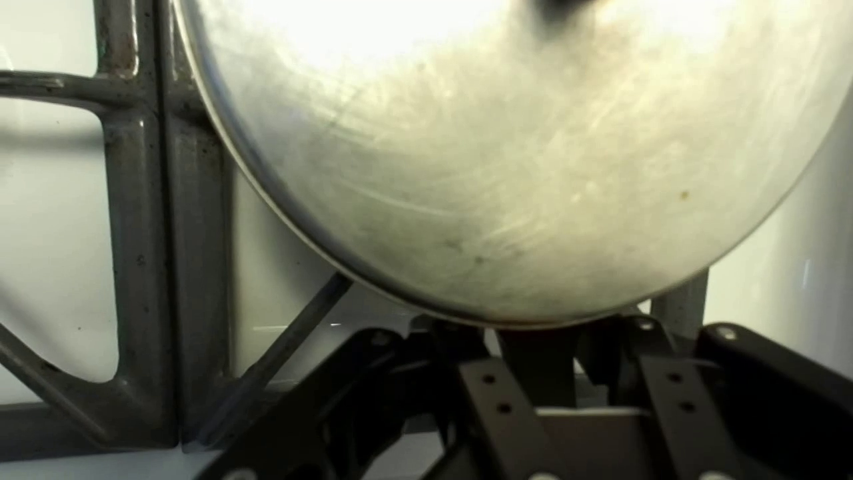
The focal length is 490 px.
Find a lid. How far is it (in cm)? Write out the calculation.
Location: (522, 154)
Edges: (239, 163), (807, 163)
Span in the image = 807 - 239 = 568 px
Actual span ~ 12.6 cm
Distance = focal length * actual span / span in the image = 490 * 12.6 / 568 = 10.9 cm
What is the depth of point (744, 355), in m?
0.111
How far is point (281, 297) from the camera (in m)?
0.213
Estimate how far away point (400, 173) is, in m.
0.097
